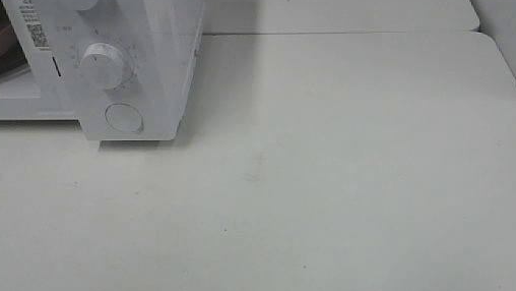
check: width of the round button @ (123, 117) < 16mm?
A) Yes
B) No
Answer: B
How far is the bare table @ (366, 211) located from the round button @ (123, 117)?
A) 249mm
B) 561mm
C) 166mm
D) 374mm
Answer: A
Depth to the bare table @ (366, 211), please.
A) 867mm
B) 459mm
Answer: B
If I'm looking through this camera, how far away is the round button @ (123, 117)?
A) 493mm
B) 291mm
Answer: A
